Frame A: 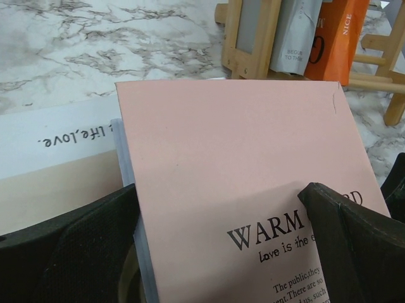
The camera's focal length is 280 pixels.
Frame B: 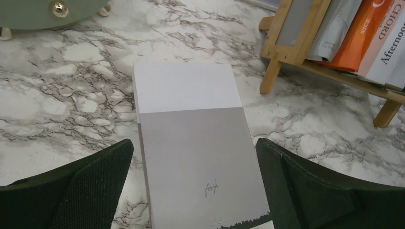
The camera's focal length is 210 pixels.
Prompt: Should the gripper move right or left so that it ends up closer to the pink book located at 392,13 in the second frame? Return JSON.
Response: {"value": "right"}

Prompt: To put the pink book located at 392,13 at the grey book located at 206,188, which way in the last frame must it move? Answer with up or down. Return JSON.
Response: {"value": "down"}

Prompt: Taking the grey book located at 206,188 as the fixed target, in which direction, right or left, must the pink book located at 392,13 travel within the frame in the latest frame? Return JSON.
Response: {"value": "left"}

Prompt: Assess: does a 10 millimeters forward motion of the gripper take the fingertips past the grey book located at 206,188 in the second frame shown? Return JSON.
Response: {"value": false}

